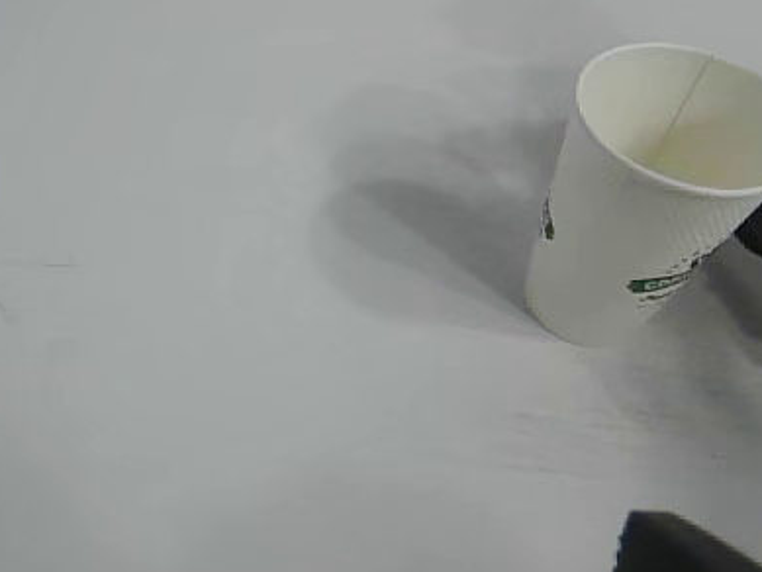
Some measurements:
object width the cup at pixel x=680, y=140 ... 7.8 centimetres.
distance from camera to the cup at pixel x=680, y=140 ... 45.1 centimetres.
